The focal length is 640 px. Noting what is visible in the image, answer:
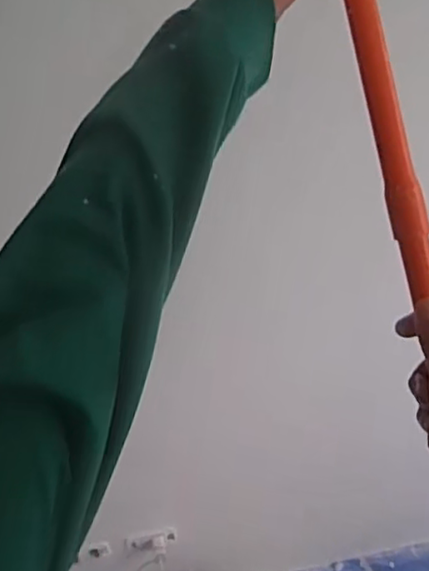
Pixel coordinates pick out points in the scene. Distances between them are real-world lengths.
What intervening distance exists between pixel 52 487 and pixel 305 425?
1.46 meters

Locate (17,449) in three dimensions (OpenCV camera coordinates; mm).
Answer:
(-94, 78, 307)

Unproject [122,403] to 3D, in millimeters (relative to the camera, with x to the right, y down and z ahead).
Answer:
(-52, 66, 361)

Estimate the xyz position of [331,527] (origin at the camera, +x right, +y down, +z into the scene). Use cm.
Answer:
(30.5, 63.2, 168.2)

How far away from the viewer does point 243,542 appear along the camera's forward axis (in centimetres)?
167.3

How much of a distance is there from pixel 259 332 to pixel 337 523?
0.54 metres

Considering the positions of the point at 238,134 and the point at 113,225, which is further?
the point at 238,134

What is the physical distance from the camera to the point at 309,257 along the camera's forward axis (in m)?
1.69

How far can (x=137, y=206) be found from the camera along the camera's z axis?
362mm

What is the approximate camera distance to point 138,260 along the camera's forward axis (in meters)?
0.36

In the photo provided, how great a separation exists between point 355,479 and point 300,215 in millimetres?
712

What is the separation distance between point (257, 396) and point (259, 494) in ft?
0.83

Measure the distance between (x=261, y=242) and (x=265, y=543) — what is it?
0.78 meters

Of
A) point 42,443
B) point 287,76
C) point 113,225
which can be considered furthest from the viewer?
point 287,76

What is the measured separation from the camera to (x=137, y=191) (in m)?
0.36

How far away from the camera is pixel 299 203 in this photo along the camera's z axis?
5.427 feet

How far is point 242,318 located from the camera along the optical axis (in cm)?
169.2

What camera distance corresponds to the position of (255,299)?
1.68 meters

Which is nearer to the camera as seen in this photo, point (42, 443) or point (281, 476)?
point (42, 443)

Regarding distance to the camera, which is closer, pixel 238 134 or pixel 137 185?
pixel 137 185

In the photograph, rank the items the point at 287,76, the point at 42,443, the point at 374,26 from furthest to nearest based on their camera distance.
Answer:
the point at 287,76
the point at 374,26
the point at 42,443

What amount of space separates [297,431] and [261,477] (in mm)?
153

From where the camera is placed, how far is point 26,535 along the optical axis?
0.30 metres
